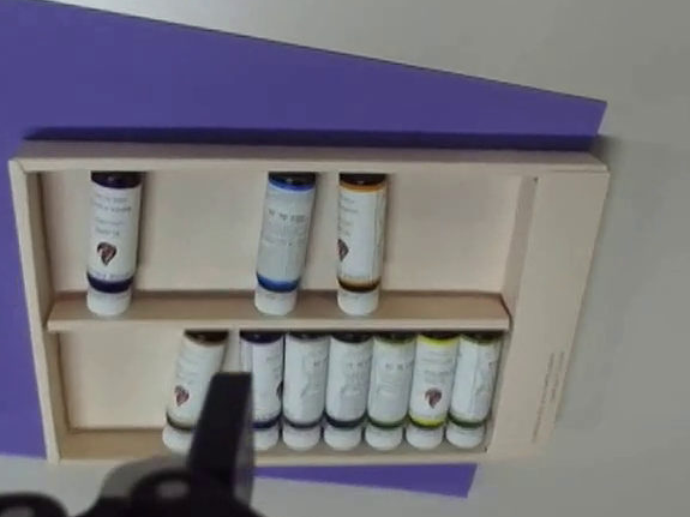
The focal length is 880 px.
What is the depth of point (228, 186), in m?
0.443
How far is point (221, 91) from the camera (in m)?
0.420
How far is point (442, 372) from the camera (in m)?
0.489
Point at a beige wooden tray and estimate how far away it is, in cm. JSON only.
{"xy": [493, 210], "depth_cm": 46.4}
